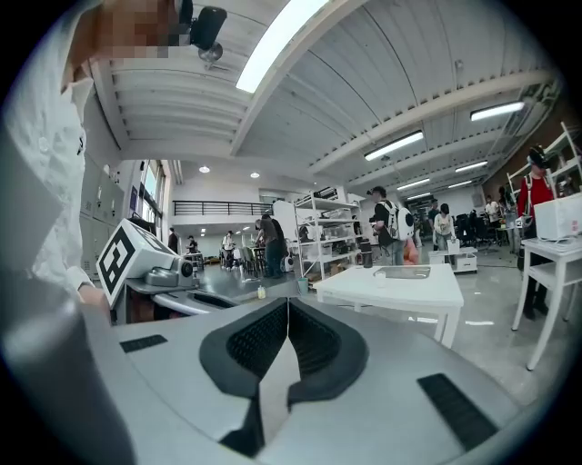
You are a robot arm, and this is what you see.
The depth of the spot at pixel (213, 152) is 1.97 m.
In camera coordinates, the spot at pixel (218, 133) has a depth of 1.75 m.
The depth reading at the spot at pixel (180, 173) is 5.44 m.
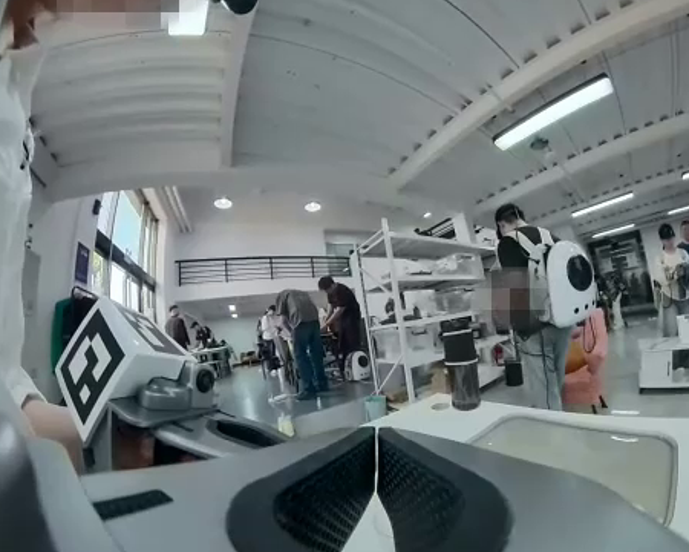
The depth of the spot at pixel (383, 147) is 2.49 m.
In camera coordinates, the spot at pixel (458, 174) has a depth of 2.97 m.
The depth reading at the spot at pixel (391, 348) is 2.27 m.
